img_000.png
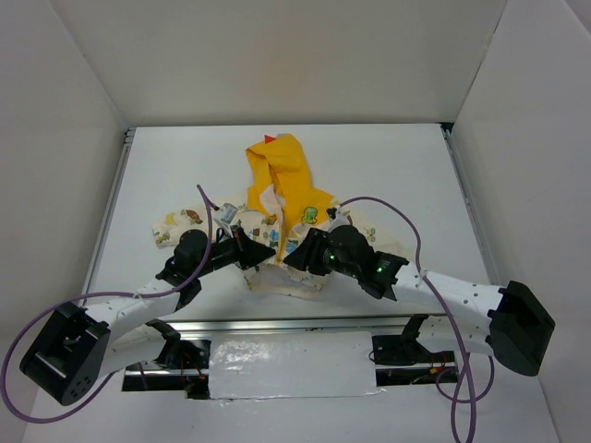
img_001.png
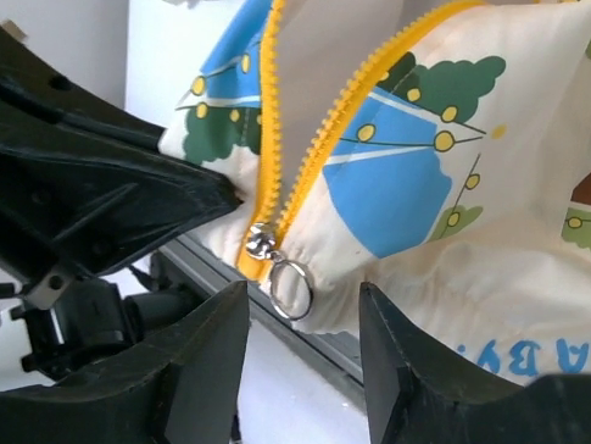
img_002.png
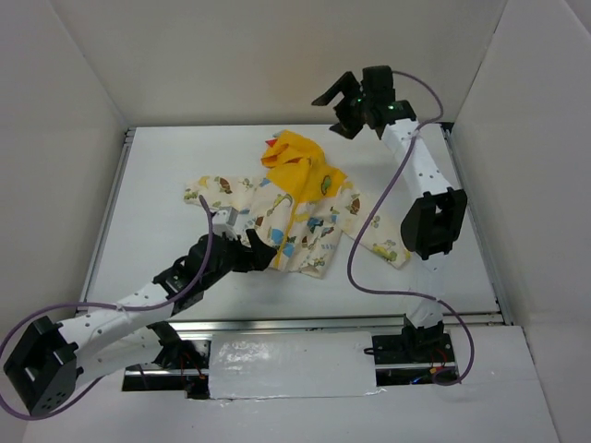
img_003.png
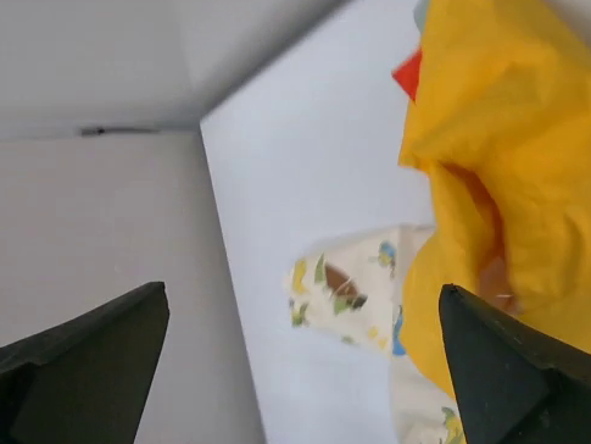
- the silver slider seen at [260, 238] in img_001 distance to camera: 0.162 m
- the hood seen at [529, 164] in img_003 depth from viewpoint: 0.320 m
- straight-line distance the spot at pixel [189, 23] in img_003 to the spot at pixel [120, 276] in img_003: 0.436 m
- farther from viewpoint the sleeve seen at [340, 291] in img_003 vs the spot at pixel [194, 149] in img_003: The spot at pixel [194, 149] in img_003
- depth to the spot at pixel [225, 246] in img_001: 0.174 m
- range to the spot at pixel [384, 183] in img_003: 0.492 m
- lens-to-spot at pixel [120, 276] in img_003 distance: 0.775 m
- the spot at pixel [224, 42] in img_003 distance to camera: 0.558 m
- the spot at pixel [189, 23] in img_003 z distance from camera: 0.495 m
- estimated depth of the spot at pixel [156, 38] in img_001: 0.555 m
